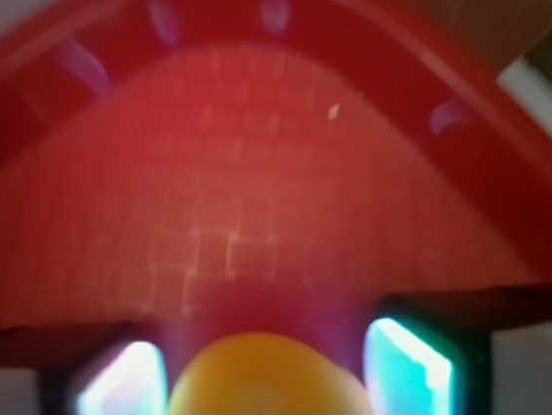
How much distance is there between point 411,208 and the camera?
0.081 metres

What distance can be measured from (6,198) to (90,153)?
2.3cm

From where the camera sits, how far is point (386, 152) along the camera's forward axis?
8.4 centimetres

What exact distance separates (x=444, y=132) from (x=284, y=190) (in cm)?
4.1

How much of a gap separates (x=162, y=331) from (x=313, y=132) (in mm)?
59

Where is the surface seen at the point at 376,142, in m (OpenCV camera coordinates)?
(0.026, -0.017, 0.085)

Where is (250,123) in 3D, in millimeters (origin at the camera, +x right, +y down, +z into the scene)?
(-7, -22, 83)

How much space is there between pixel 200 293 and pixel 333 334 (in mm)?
31

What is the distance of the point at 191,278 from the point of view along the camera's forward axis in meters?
0.073

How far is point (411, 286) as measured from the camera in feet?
0.251

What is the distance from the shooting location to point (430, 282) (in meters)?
0.077

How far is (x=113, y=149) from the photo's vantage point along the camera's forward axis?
7.8 centimetres

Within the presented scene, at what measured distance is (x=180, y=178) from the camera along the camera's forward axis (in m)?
0.078

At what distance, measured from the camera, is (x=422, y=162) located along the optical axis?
0.084 metres

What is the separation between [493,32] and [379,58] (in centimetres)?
2.5

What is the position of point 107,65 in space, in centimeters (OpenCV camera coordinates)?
(-4.2, -3.5, 7.8)

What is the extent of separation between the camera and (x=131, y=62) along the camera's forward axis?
0.081 m
